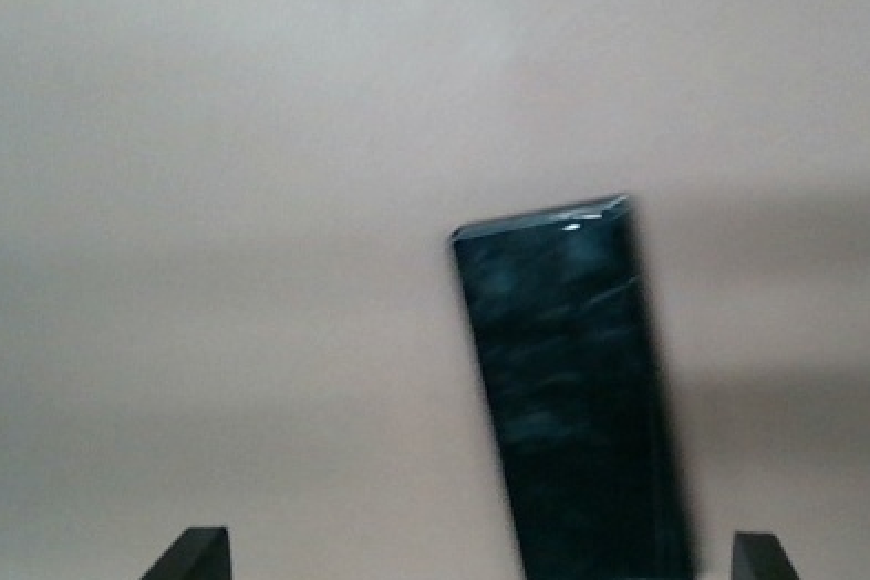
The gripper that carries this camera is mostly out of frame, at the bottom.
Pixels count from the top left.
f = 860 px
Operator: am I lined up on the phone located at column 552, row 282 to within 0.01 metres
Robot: No
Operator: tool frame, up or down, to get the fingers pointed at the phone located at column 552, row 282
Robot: Up
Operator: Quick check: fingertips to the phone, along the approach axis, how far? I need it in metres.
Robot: Around 0.176 metres
